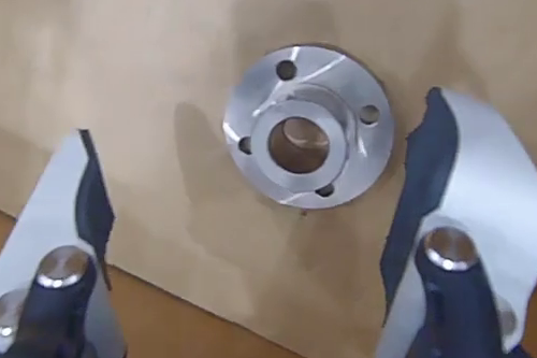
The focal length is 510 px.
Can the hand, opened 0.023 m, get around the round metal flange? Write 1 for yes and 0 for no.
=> 0
